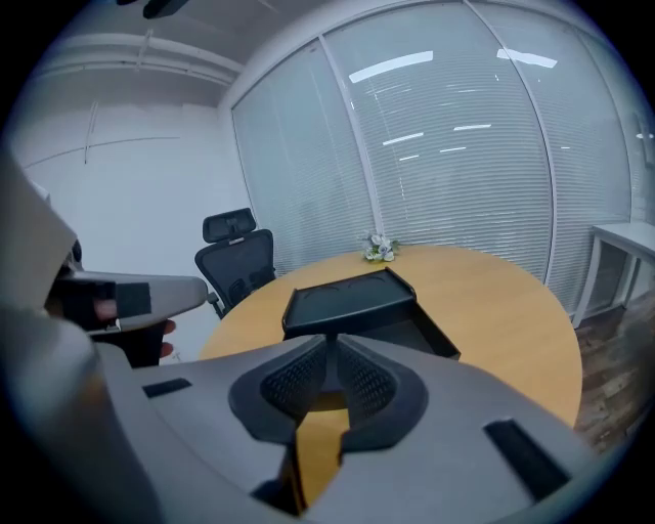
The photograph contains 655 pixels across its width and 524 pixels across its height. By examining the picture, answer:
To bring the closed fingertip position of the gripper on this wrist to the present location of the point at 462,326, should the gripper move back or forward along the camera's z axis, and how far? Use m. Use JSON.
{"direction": "forward", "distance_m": 0.097}

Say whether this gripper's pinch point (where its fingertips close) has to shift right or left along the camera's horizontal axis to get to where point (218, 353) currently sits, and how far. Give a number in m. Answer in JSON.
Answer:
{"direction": "left", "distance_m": 0.250}

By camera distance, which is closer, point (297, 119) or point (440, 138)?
point (440, 138)

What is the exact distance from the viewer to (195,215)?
3.218 feet

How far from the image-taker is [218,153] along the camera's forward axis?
108.6 cm

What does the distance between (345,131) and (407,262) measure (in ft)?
2.61

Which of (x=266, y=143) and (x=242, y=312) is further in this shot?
(x=266, y=143)

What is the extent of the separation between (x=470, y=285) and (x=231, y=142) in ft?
6.16

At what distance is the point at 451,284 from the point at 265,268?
1.02 m

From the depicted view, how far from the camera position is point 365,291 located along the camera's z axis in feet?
0.95

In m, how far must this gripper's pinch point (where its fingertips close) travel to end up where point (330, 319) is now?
0.13

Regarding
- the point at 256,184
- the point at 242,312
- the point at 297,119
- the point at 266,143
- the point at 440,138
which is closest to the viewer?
the point at 242,312

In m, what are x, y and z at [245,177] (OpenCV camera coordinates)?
(-0.758, -0.744, 1.174)

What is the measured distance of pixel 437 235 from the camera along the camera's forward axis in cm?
71.4

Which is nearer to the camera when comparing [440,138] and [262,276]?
[440,138]

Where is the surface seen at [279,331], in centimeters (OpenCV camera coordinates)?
(-11.7, 16.1, 33.0)

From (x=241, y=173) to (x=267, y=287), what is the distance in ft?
3.83

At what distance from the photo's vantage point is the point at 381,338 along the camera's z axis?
0.23m

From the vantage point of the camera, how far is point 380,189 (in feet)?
2.52

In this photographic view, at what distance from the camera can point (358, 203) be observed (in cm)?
85.1

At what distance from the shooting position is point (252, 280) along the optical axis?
3.192 ft

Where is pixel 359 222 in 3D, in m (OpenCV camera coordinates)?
(0.172, -0.228, 0.888)

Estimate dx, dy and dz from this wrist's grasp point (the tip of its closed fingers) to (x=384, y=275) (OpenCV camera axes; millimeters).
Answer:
(124, -21, 219)

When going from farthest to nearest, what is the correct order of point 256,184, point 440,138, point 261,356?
point 256,184 → point 440,138 → point 261,356

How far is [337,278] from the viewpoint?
55.0cm

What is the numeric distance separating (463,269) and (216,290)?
3.822ft

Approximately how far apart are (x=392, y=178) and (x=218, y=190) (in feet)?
4.55
